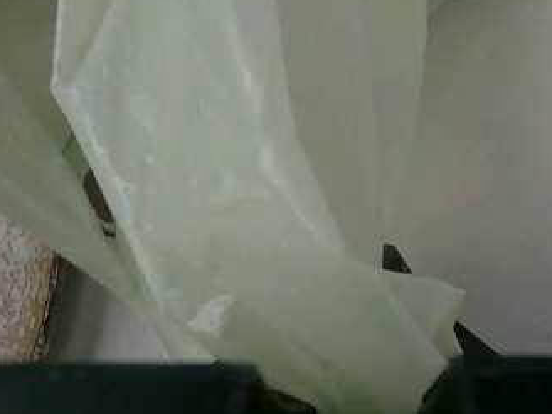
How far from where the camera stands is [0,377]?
0.144 feet

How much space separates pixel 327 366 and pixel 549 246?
8.9 cm

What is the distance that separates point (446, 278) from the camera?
6.38 inches

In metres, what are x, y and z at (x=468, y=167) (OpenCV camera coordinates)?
(0.048, -0.010, 0.162)

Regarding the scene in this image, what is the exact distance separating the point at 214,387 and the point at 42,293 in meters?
0.208

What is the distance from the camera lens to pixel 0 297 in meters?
0.256

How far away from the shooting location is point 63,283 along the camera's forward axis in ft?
0.782

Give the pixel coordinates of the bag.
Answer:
(221, 101)

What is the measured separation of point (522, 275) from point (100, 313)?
0.143 metres

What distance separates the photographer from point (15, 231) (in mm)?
257

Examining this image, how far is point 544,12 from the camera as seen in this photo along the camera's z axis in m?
0.155

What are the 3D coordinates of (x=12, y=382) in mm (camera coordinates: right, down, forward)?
(-16, 11, 43)

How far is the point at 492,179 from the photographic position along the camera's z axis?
158 millimetres

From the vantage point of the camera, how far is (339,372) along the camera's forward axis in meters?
0.079
